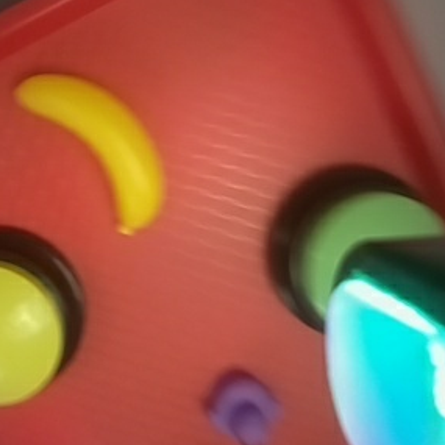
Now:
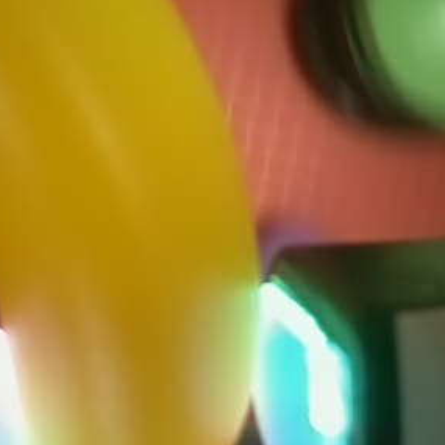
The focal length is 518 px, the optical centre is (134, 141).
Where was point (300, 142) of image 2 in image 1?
[255, 324]
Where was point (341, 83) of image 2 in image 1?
[287, 292]
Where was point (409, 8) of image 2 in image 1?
[327, 275]
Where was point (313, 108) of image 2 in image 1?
[267, 304]
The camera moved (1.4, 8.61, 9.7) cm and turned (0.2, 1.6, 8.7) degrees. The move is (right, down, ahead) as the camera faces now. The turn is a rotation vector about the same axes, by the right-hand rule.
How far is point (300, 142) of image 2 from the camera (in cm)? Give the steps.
Match in image 1: (255, 324)
Lens distortion: small
Without the rotation = (255, 324) rotated by (-0.2, -1.6, -8.7) degrees = (266, 306)
Shift in y = 306 − 142 = 164 px
Pixels from centre = 306 − 141 = 165 px
Depth = (focal length × move down − pixels from centre × move ahead) ÷ shift = (518 × 8.61 − 165 × 9.7) ÷ 164 = (4459.98 − 1600.5) ÷ 164 = 2859.48 ÷ 164 = 17.4 cm
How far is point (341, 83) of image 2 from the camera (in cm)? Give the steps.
Match in image 1: (287, 292)
Lens distortion: small
Without the rotation = (287, 292) rotated by (-0.2, -1.6, -8.7) degrees = (293, 269)
Shift in y = 269 − 83 = 186 px
Pixels from centre = 269 − 141 = 128 px
Depth = (focal length × move down − pixels from centre × move ahead) ÷ shift = (518 × 8.61 − 128 × 9.7) ÷ 186 = (4459.98 − 1241.6) ÷ 186 = 3218.38 ÷ 186 = 17.3 cm
